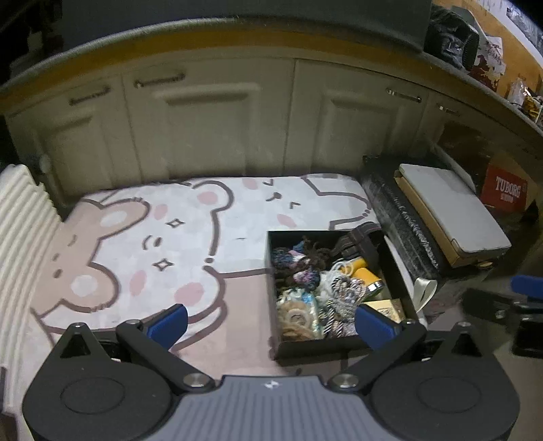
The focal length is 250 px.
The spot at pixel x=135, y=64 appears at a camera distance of 33.1 centimetres.
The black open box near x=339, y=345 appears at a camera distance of 30.1 centimetres.
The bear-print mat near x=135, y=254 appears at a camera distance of 41.2 centimetres.
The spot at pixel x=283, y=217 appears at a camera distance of 49.8 centimetres.
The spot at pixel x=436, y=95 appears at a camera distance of 44.7 centimetres.
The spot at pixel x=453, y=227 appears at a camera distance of 35.0 centimetres.
